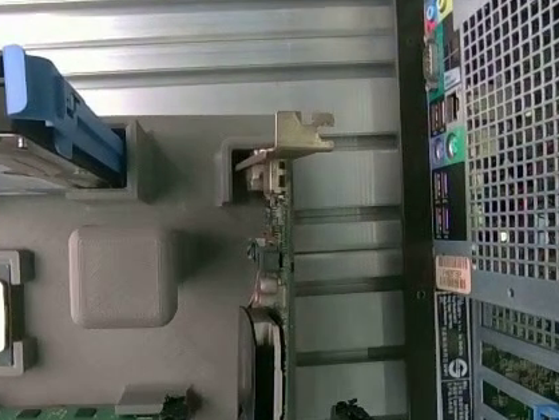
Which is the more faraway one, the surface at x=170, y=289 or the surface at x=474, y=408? surface at x=474, y=408
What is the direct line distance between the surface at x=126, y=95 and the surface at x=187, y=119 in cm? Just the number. 3.7
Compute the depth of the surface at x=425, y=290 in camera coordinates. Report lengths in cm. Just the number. 28.5
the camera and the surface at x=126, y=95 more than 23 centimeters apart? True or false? True.
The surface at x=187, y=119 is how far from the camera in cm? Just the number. 28.7
